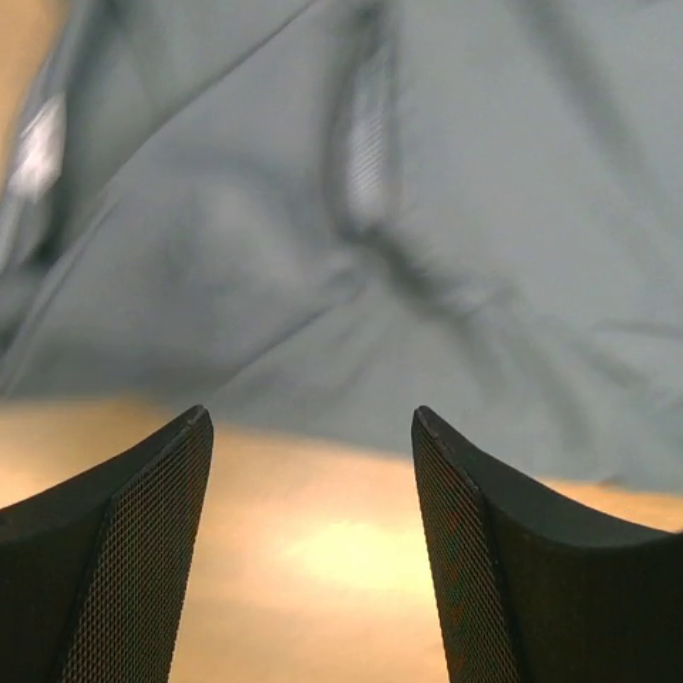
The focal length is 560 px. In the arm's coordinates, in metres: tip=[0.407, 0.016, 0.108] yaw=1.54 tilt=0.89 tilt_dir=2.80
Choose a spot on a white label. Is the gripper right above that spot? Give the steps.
White label: at (39, 157)
Where the gripper would land: (240, 385)
Gap right in the image ≈ -0.075 m
Gap up in the image ≈ 0.088 m
Image right, in the arm's axes = (cos(yaw), sin(yaw)) = (cos(1.54), sin(1.54)) = (0.031, 1.000)
Image up, in the arm's axes = (-sin(yaw), cos(yaw)) = (-1.000, 0.031)
Move = gap right × image right + gap up × image up = -0.075 × (0.031, 1.000) + 0.088 × (-1.000, 0.031) = (-0.090, -0.072) m
Target = tip + move = (0.407, 0.016) + (-0.090, -0.072) = (0.317, -0.056) m
Distance to move = √((-0.090)² + (-0.072)²) = 0.115 m
Lined up (within 0.02 m)? 0.115 ≥ 0.02, so no
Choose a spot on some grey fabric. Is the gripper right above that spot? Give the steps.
Grey fabric: at (326, 216)
Where the gripper would land: (240, 385)
Gap right in the image ≈ 0.038 m
Gap up in the image ≈ 0.073 m
Image right, in the arm's axes = (cos(yaw), sin(yaw)) = (cos(1.54), sin(1.54)) = (0.031, 1.000)
Image up, in the arm's axes = (-sin(yaw), cos(yaw)) = (-1.000, 0.031)
Move = gap right × image right + gap up × image up = 0.038 × (0.031, 1.000) + 0.073 × (-1.000, 0.031) = (-0.072, 0.040) m
Target = tip + move = (0.407, 0.016) + (-0.072, 0.040) = (0.335, 0.056) m
Distance to move = √((-0.072)² + 0.040²) = 0.082 m
Lined up (within 0.02 m)? 0.082 ≥ 0.02, so no
